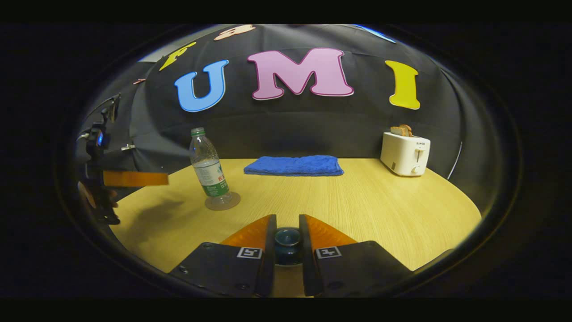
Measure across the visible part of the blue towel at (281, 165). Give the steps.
True size ≈ 36.9 cm
Edges: (248, 165), (338, 165)
Size in pixels = 338 - 248 = 90 px
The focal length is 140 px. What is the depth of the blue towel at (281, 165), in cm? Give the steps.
Distance = focal length * true size / size in pixels = 140 * 36.9 / 90 = 57.4 cm
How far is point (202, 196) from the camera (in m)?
0.39
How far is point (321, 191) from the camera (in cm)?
38.9
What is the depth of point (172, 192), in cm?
40.6
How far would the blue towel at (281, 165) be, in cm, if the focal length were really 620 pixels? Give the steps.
Distance = focal length * true size / size in pixels = 620 * 36.9 / 90 = 254.2 cm
